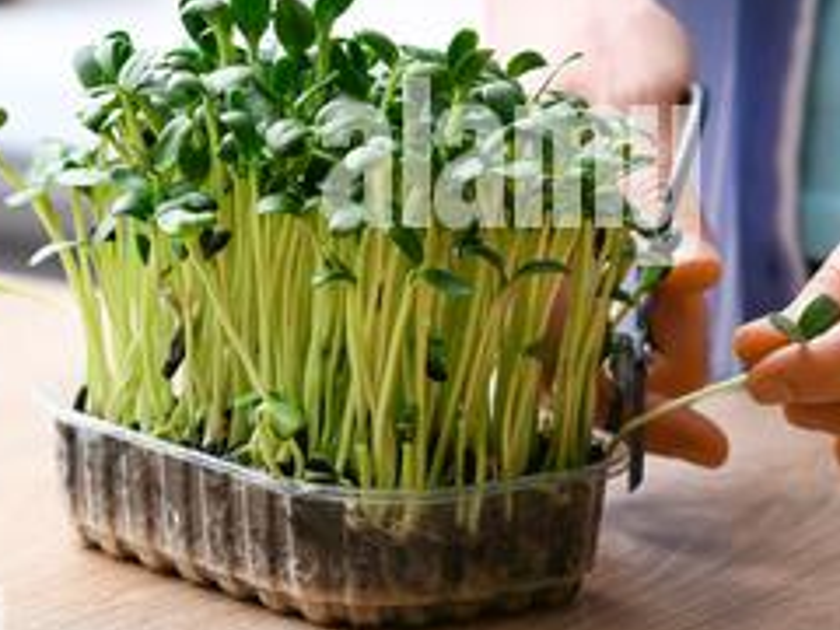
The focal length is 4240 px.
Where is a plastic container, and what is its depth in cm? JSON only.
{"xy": [334, 533], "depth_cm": 94.9}
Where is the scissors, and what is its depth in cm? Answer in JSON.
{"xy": [638, 323], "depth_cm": 102.2}
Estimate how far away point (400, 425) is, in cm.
96.0
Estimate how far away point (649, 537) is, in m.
1.040
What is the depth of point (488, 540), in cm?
95.9
